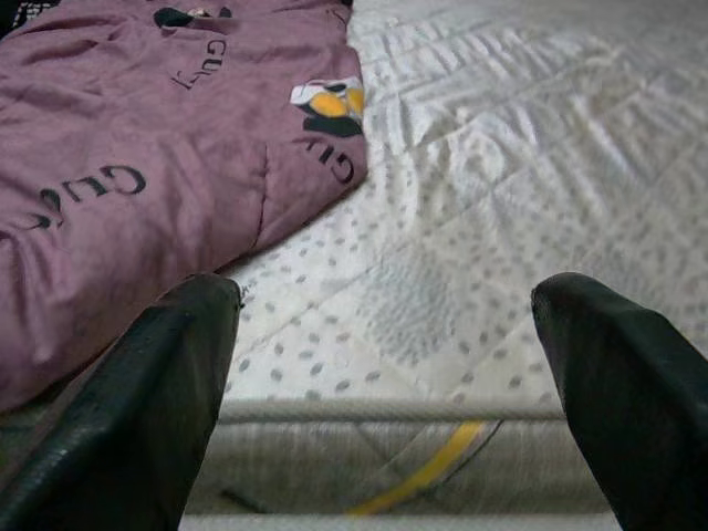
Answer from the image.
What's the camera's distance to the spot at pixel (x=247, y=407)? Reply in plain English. The camera is 0.236 metres from the spot at pixel (x=247, y=407).
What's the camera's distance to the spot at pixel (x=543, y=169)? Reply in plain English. The camera is 0.424 metres from the spot at pixel (x=543, y=169).
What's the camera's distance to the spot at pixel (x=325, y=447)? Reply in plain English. The camera is 0.232 metres from the spot at pixel (x=325, y=447).
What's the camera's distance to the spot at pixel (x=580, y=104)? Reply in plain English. The camera is 0.531 metres from the spot at pixel (x=580, y=104).
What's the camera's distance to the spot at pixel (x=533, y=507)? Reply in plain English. The camera is 0.245 metres from the spot at pixel (x=533, y=507).
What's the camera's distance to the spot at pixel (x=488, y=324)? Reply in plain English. The camera is 0.282 metres from the spot at pixel (x=488, y=324).
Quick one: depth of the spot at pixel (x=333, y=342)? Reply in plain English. Somewhere near 0.267 metres.
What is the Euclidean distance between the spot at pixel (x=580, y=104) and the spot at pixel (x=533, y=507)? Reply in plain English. 0.461 metres
